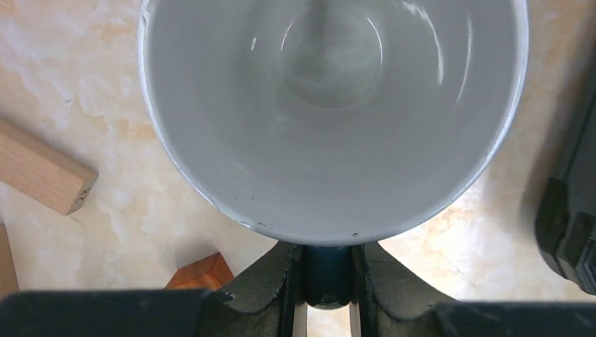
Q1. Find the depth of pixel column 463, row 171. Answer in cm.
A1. 8.4 centimeters.

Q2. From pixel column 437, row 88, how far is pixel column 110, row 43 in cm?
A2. 18.1 centimeters.

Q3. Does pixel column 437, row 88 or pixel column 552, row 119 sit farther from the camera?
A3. Pixel column 552, row 119.

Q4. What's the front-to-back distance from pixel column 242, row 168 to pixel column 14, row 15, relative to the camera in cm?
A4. 11.3 centimeters.

